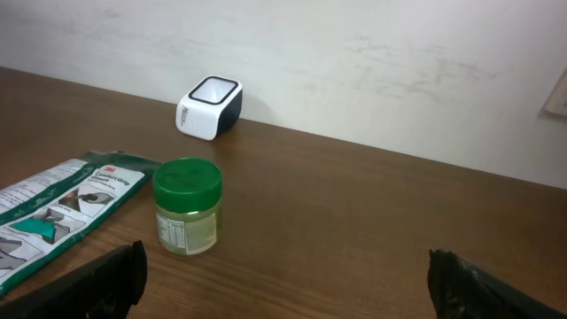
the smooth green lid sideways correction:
91 mm left.
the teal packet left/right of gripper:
Left.
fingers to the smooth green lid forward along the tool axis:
173 mm.
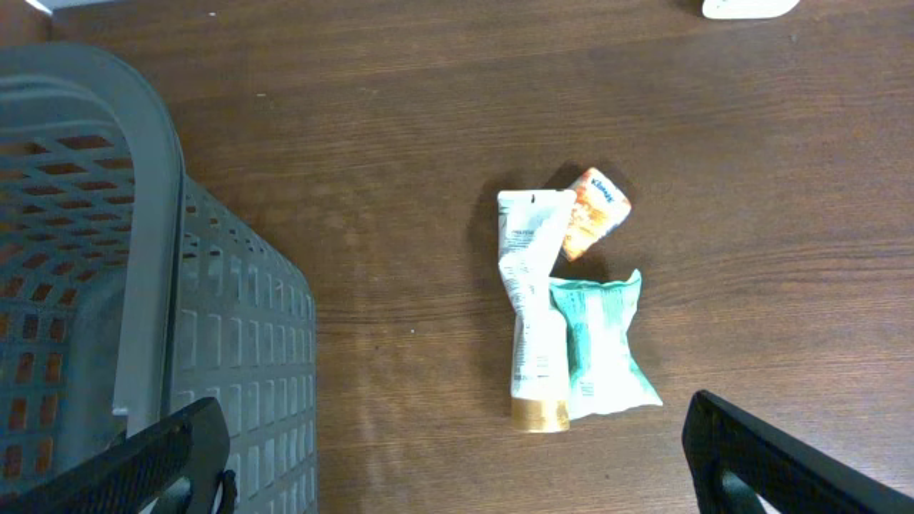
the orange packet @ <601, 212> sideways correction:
129 mm right.
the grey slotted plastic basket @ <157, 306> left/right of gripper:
Left.
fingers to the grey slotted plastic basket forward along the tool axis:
69 mm.
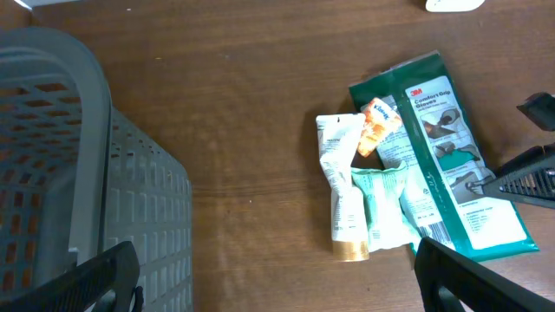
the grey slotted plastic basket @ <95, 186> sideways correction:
107 mm left.
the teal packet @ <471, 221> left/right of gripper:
Right.
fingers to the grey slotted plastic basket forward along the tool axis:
69 mm.
